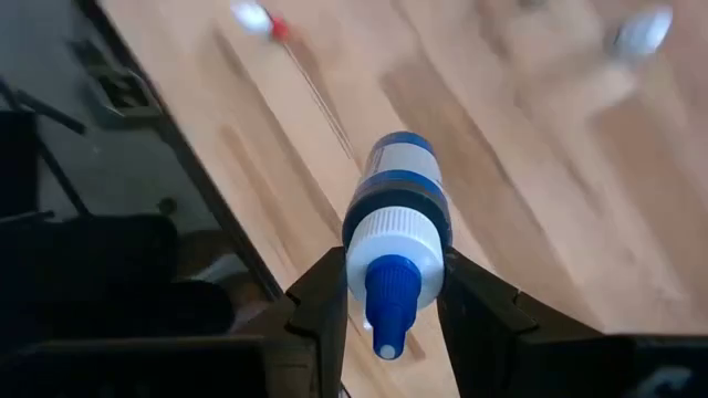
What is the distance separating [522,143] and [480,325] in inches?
8.37

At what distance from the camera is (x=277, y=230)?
1.119 ft

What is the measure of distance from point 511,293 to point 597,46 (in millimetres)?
226

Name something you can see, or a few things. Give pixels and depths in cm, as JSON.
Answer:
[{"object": "blue-capped food coloring bottle", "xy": [395, 239], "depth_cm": 9.1}]

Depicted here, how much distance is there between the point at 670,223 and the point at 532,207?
0.275 ft

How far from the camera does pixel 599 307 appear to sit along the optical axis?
0.259 m

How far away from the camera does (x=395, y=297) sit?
82 millimetres

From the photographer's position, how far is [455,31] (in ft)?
0.794

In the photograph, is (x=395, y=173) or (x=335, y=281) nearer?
(x=335, y=281)

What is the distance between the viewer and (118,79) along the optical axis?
33.0cm

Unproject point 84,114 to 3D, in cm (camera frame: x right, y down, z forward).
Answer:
(-26.5, -8.3, 34.2)

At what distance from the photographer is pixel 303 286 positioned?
0.250 ft

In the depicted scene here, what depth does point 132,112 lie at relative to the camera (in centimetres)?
32.4

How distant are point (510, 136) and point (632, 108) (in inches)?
2.88

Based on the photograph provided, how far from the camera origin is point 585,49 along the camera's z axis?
0.744 feet

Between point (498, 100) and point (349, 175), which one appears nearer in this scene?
point (498, 100)

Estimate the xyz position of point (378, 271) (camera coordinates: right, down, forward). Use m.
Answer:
(0.005, 0.018, 0.088)
